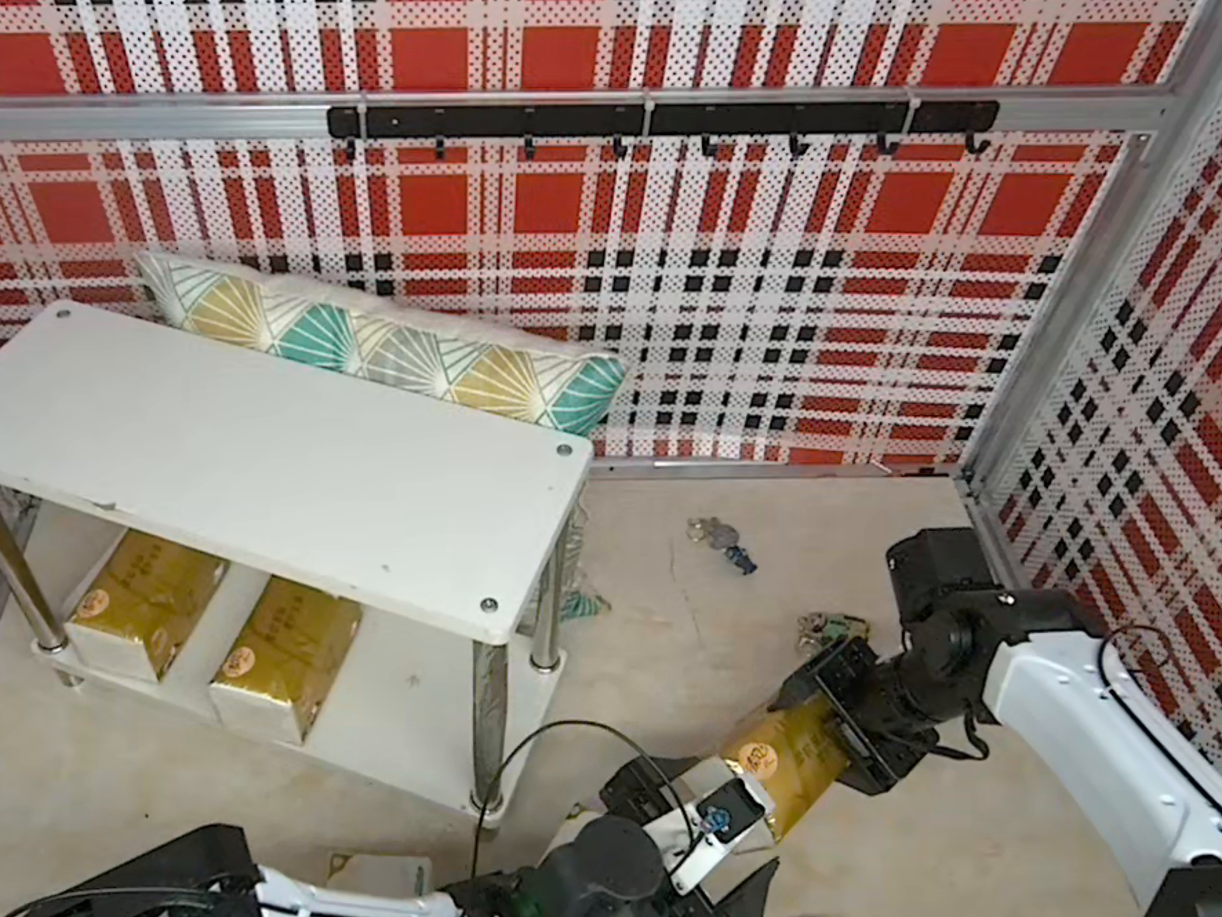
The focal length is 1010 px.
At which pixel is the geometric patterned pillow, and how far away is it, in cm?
(551, 386), 78.3 cm
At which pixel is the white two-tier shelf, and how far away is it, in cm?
(370, 575), 69.4 cm
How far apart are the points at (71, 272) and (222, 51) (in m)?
0.305
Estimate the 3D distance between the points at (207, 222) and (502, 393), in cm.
42.7
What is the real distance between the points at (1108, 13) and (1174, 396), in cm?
34.5
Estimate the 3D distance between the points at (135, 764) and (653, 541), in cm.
62.4
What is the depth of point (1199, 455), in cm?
91.5
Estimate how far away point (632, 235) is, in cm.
104.9
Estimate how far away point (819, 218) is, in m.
1.030
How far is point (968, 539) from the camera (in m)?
0.712
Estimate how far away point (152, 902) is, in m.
0.483
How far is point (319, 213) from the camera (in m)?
1.018
